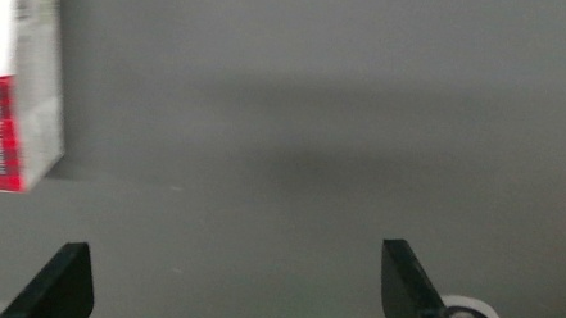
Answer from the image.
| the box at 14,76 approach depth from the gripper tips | 0.30 meters |
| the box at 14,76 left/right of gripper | Left |
